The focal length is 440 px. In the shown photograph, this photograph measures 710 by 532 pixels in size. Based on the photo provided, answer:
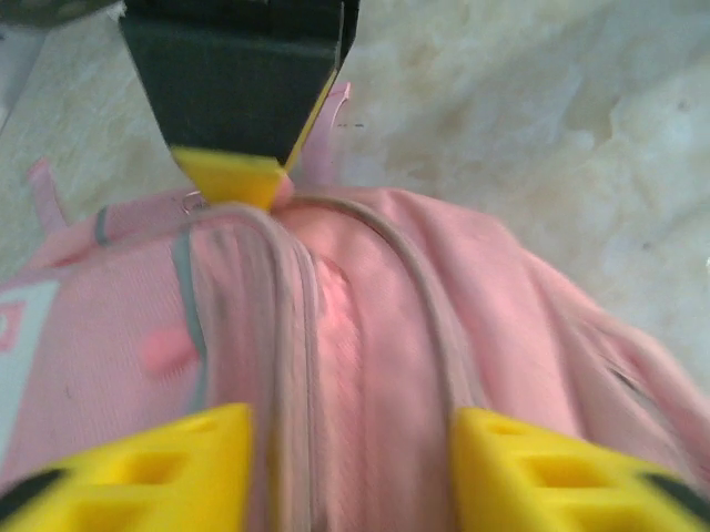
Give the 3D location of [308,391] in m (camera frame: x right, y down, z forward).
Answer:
(-0.010, 0.031, 0.111)

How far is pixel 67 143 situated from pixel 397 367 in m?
0.497

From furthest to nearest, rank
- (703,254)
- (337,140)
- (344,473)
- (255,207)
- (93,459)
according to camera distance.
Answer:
(337,140) → (703,254) → (255,207) → (344,473) → (93,459)

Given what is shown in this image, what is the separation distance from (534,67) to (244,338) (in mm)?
254

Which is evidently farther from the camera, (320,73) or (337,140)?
(337,140)

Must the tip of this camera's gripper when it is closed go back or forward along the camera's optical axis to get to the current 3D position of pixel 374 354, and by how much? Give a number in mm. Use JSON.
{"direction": "forward", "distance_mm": 26}

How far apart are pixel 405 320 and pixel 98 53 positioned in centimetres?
58.1

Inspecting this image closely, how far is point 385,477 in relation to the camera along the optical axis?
103mm

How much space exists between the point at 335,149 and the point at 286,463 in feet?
0.805

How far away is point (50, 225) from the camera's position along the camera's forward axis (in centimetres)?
41.4

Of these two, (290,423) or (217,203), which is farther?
(217,203)

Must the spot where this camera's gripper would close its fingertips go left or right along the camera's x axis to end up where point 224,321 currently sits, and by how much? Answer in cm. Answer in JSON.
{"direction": "left", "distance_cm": 3.7}

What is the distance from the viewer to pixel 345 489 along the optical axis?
0.102 metres

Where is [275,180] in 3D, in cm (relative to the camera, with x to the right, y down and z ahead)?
(-2.2, -2.7, 13.1)

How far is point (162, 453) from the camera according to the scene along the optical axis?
7.2 cm

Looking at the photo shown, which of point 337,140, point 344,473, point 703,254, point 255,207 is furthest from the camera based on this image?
point 337,140

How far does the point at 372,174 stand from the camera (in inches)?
11.30

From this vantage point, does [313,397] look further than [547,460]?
Yes

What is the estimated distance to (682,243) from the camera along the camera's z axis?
20.1cm

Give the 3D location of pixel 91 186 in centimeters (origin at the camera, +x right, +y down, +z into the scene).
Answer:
(-24.5, -7.9, 41.3)

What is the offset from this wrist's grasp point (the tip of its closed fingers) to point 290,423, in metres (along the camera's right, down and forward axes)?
(-0.015, 0.003, 0.012)

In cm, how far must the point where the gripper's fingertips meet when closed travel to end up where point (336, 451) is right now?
1.7

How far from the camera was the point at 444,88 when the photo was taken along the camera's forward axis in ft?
0.960

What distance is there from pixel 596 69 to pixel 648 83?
1.16 inches

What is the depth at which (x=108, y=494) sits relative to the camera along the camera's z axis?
0.195 feet

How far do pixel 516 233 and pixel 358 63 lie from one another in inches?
7.51

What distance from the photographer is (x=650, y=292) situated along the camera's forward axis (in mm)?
198
